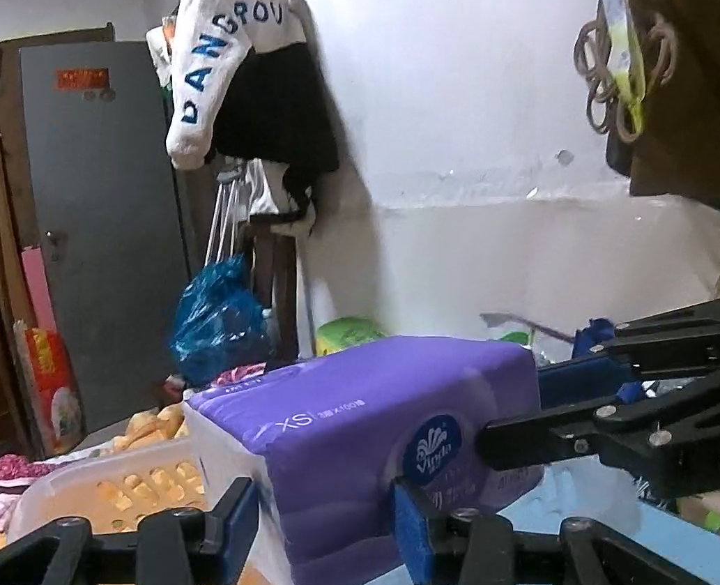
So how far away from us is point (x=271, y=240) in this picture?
Approximately 1.71 m.
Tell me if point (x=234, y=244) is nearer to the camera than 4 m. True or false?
true
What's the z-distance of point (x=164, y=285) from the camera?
2.59 m.
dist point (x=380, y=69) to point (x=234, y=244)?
The distance is about 0.91 m.
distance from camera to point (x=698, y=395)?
I'd say 0.14 m.
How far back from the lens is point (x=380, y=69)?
Maybe 1.22 m.
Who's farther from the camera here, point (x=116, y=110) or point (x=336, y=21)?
Point (x=116, y=110) is the more distant one.
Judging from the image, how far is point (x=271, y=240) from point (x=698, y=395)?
About 1.64 m, straight-line.
